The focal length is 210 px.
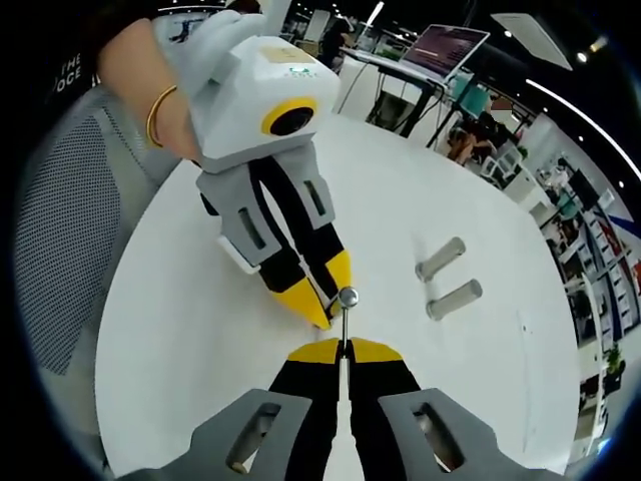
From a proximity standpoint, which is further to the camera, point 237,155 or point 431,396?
point 237,155

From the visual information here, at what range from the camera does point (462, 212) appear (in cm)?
35.5

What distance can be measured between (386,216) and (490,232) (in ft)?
0.91

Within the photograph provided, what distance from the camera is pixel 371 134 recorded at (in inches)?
16.28

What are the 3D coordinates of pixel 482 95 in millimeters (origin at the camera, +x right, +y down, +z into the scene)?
(1140, -1144, 1025)

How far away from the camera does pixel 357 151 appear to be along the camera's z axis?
1.135ft

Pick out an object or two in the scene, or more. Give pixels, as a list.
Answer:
- cotter pin [344,324]

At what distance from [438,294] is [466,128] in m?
2.22

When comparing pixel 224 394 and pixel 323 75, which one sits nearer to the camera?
pixel 323 75

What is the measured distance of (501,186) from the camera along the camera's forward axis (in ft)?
8.74

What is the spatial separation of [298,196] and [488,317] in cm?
29.3

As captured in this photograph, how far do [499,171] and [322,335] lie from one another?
3.79 metres

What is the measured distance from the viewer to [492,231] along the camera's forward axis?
36.7 cm

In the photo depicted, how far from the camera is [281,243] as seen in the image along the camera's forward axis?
4.87 inches

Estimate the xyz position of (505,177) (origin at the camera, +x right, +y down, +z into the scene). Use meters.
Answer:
(2.812, -1.089, 2.527)

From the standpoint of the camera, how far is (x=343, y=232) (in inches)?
9.14

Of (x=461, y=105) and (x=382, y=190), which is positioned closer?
(x=382, y=190)

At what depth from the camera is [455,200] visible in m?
0.37
